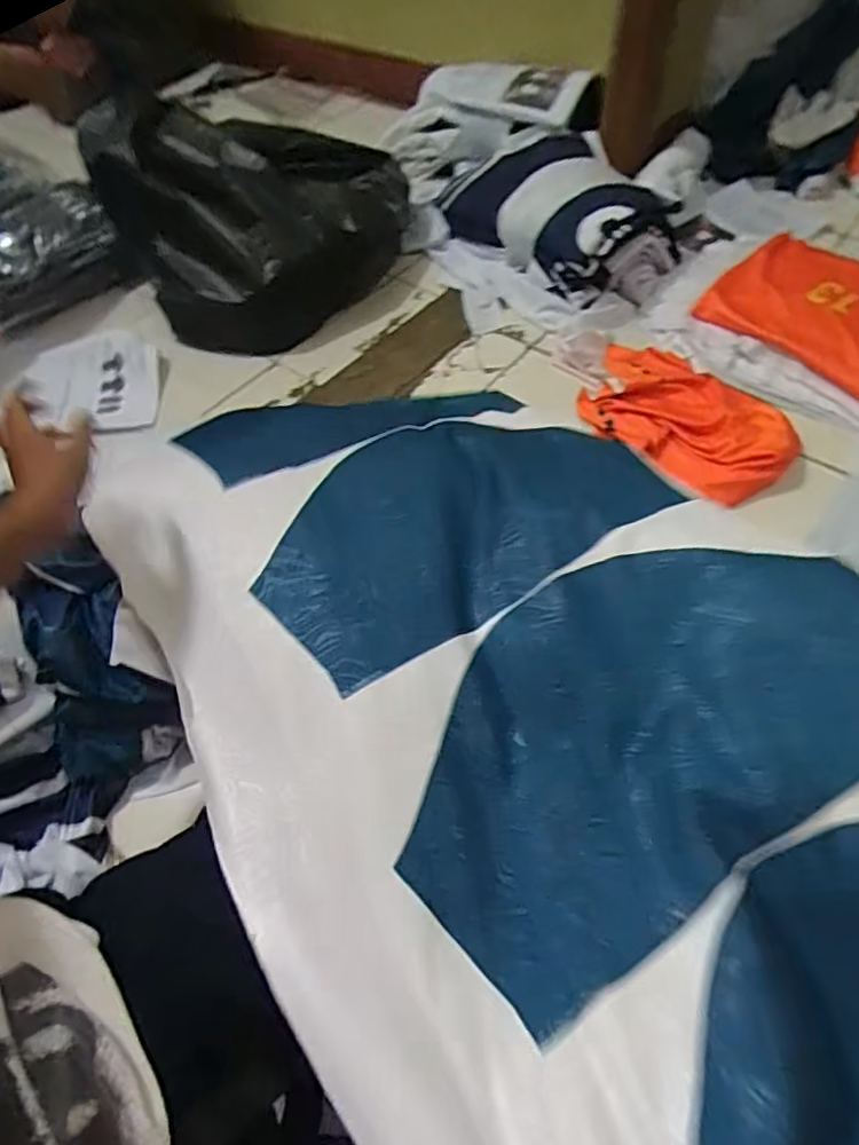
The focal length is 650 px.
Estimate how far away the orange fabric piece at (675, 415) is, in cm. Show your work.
Edges: (601, 359), (789, 469)
Actual span ≈ 31.3 cm
Span in pixels = √((789 - 601)² + (469 - 359)²) = 218 px
Depth = focal length · actual span / span in pixels = 650 · 31.3 / 218 = 93.3 cm
